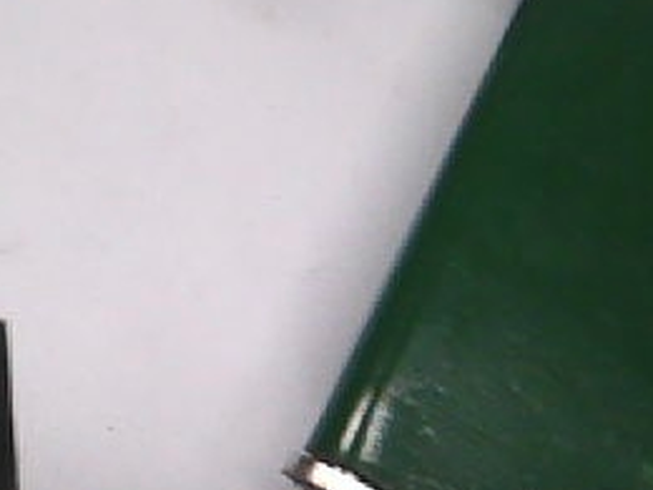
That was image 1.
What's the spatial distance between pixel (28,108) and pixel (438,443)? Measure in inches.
5.9
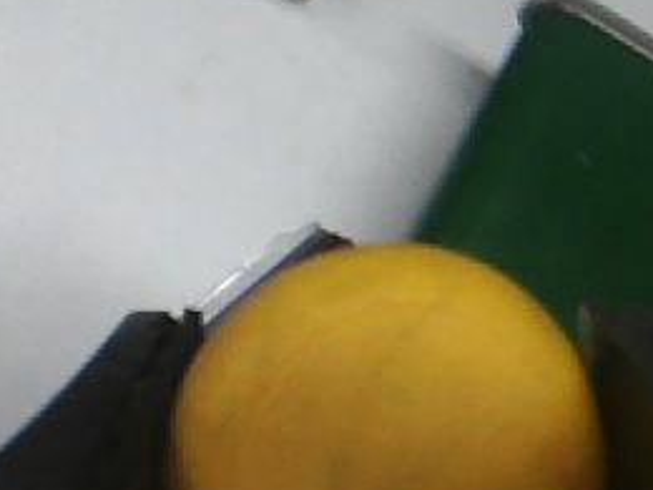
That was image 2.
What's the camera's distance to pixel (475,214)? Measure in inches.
10.0
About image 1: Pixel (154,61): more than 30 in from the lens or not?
No.
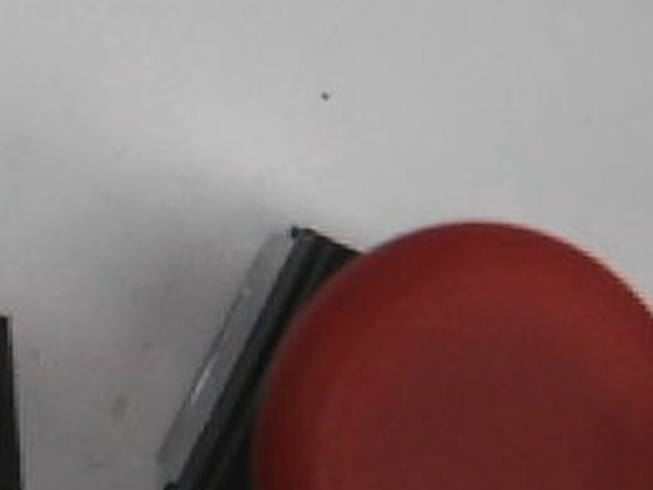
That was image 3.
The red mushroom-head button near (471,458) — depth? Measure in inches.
4.1
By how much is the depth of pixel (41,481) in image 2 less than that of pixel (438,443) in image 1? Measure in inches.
7.1
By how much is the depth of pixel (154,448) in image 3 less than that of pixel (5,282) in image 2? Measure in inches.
5.0
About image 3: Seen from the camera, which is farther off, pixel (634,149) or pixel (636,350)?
pixel (634,149)
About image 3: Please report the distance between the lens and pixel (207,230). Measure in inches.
6.9
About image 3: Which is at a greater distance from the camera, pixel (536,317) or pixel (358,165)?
pixel (358,165)
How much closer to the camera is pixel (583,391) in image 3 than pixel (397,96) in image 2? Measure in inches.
8.6
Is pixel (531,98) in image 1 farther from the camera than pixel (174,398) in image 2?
Yes.
